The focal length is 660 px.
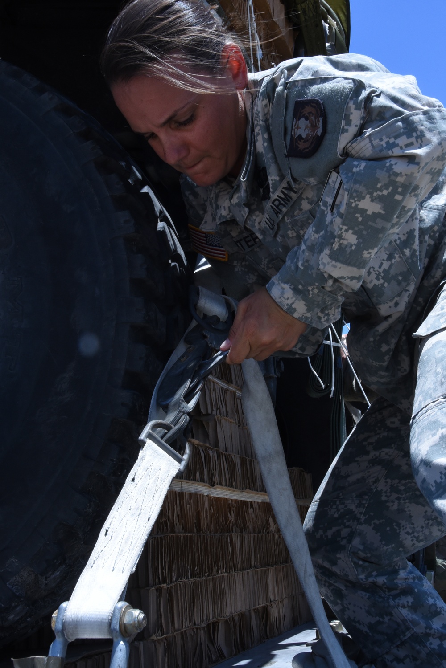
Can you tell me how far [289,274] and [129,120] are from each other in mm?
396

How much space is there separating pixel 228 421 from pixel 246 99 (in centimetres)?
83

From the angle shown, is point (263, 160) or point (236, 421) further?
point (236, 421)

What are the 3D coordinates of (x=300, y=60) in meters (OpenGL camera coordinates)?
(0.14, 0.48, -1.14)

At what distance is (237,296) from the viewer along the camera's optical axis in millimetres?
1383

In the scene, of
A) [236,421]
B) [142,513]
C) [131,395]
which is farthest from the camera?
[236,421]

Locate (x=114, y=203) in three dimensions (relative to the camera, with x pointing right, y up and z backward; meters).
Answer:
(-0.18, 0.22, -1.08)

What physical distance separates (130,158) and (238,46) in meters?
0.28

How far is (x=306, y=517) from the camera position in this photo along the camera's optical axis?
139 centimetres

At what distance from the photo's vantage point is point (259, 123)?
1.16 metres

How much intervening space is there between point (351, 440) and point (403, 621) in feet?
1.22

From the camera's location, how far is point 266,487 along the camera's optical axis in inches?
45.9

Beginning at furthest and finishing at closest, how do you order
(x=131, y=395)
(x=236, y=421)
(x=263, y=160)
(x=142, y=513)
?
(x=236, y=421) → (x=263, y=160) → (x=131, y=395) → (x=142, y=513)

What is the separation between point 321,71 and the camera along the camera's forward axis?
42.6 inches

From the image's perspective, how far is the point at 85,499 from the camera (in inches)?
37.5

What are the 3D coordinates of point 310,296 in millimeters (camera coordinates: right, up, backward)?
(145, 62, -1088)

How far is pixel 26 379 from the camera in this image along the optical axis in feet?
3.39

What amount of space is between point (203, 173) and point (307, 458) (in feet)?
3.73

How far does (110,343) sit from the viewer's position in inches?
40.3

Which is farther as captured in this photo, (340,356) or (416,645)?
(340,356)

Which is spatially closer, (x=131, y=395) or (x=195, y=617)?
(x=131, y=395)

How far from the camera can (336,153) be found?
104 cm

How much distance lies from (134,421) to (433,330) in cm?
50
